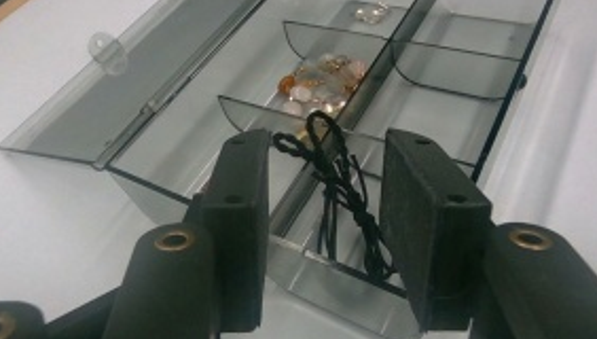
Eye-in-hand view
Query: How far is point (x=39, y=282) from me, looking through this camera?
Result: 0.198 m
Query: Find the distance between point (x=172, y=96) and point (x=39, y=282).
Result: 0.100 m
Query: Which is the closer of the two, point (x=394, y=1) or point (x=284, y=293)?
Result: point (x=284, y=293)
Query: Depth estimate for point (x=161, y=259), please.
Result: 0.073 m
